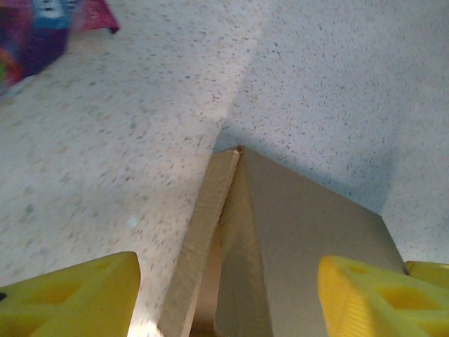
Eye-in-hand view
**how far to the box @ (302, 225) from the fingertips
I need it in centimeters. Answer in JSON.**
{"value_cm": 11.0}

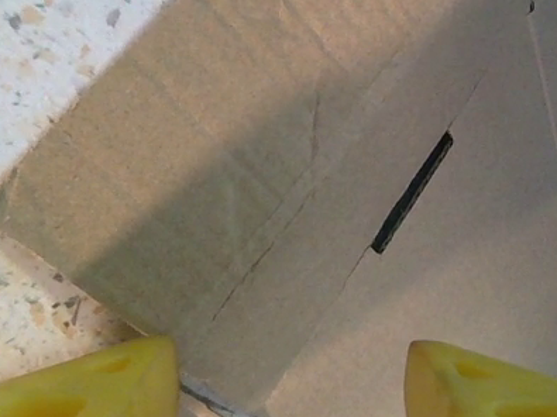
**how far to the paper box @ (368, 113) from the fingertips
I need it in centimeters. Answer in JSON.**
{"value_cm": 6.3}

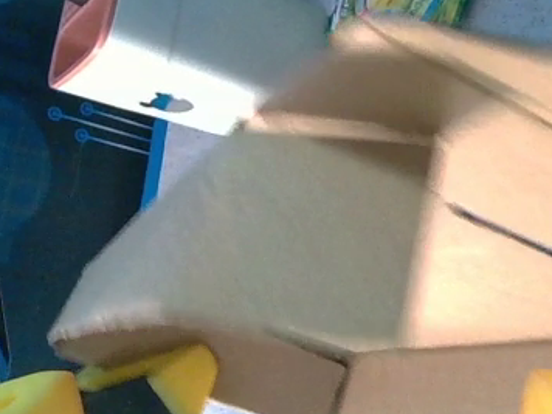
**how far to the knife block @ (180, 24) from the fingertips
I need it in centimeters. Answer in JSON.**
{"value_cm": 40.1}

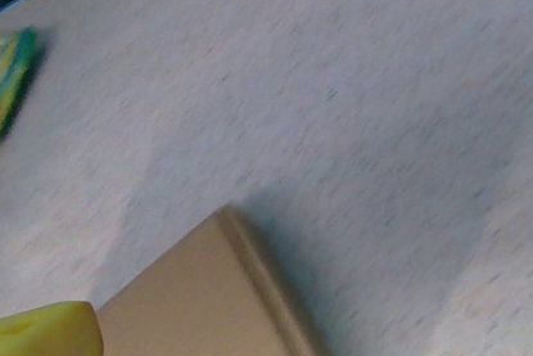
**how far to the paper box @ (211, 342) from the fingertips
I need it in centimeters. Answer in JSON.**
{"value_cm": 19.3}

